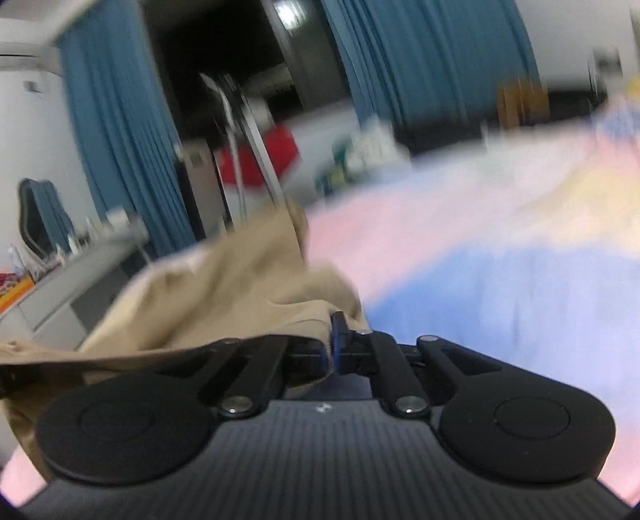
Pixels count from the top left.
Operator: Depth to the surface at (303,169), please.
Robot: about 5.6 ft
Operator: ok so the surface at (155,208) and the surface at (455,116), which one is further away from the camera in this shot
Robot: the surface at (155,208)
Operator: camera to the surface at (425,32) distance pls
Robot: about 4.4 ft
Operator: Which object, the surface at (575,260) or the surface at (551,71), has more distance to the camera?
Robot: the surface at (551,71)
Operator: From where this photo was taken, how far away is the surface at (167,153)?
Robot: about 5.5 ft
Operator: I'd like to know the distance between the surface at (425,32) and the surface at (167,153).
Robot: about 5.9 ft
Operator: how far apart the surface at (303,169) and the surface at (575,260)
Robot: about 5.2 ft
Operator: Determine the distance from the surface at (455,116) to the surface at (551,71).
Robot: about 3.4 ft
